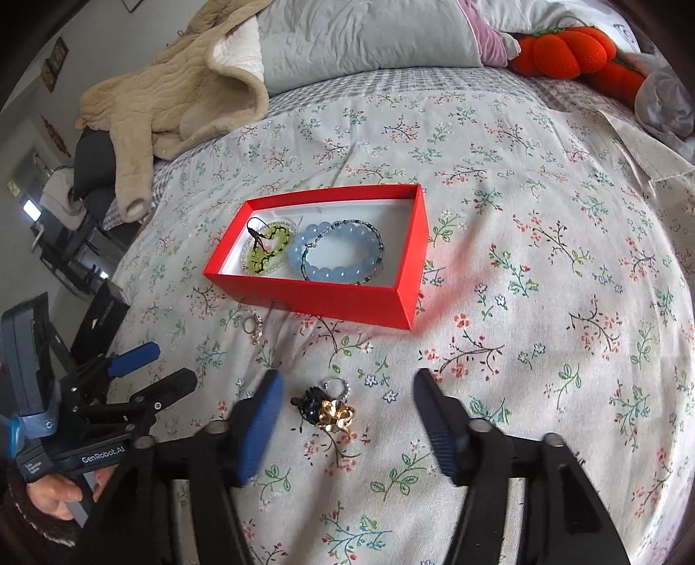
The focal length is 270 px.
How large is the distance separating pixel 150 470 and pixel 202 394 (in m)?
0.20

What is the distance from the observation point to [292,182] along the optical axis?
13.79 inches

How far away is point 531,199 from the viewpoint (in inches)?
7.99

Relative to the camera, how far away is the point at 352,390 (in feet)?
0.60

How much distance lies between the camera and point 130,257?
44.3 centimetres

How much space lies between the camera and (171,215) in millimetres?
448

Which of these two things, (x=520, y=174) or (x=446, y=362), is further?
(x=520, y=174)

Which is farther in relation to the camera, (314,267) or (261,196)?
(261,196)

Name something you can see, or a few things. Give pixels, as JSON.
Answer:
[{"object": "gold petal-shaped ring", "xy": [335, 414]}]

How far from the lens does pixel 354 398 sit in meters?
0.18

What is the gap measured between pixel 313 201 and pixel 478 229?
0.15 meters

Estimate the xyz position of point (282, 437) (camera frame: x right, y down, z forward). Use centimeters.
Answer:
(-4.8, 9.5, 17.3)

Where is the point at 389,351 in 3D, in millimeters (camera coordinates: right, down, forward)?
(29, 32, 183)

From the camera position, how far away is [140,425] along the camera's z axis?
0.11 meters

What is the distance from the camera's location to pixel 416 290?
18.9 centimetres

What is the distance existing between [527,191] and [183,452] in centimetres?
31.6

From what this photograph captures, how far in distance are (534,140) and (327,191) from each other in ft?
1.00

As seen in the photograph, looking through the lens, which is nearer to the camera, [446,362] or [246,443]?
[246,443]
